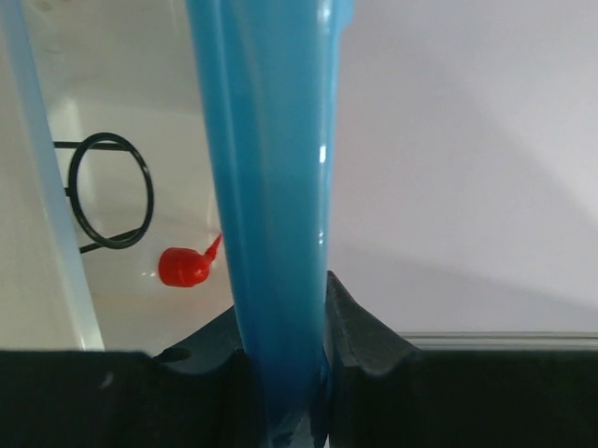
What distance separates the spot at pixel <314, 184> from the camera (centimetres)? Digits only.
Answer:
7
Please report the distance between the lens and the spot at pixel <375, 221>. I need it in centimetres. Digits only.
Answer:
81
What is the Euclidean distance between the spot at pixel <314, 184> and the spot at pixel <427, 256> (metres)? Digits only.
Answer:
0.84
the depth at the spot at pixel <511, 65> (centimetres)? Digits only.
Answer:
57
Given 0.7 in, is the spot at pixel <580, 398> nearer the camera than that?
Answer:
no
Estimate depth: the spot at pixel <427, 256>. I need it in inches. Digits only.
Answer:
34
